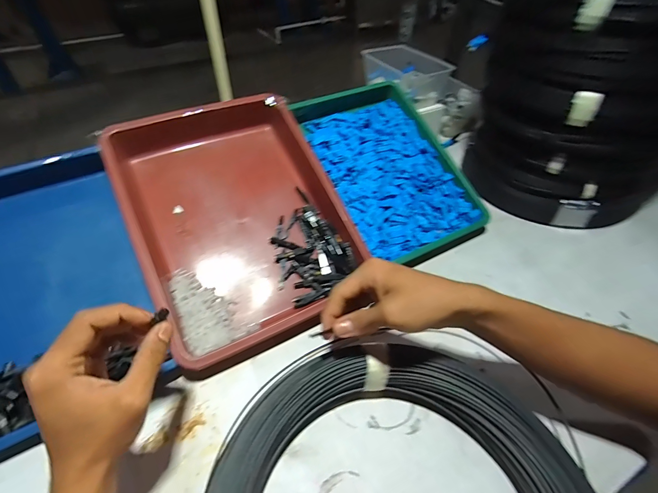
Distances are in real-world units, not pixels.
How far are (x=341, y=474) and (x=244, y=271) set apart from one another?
0.869ft

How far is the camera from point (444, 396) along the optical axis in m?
0.33

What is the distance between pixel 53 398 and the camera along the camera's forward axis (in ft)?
0.73

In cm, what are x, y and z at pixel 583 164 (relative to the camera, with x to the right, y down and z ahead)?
(37.8, -12.2, 49.4)

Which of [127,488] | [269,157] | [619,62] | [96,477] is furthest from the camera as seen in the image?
[269,157]

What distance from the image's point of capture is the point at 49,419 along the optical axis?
223 mm

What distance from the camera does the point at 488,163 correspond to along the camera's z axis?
23.27 inches

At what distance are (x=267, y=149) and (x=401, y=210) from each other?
0.780ft

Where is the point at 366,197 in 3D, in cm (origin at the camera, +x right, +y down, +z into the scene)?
(5.9, -7.9, 52.9)

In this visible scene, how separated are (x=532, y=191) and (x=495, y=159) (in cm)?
8.0

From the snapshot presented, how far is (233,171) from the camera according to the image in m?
0.52

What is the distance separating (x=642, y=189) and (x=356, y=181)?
476 mm

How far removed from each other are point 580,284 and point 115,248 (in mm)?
654

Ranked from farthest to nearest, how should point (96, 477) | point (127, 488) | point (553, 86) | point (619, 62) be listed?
point (553, 86)
point (619, 62)
point (127, 488)
point (96, 477)

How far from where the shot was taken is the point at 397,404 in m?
0.36

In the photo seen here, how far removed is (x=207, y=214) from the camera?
486mm

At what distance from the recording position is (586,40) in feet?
1.28

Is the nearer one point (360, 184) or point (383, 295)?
point (383, 295)

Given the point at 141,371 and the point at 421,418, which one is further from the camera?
the point at 421,418

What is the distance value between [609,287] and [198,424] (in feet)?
1.87

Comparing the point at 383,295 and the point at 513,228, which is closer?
the point at 383,295

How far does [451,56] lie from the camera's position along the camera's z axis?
3.250ft

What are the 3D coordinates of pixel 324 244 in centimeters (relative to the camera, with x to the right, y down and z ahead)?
(-0.6, -0.2, 48.7)
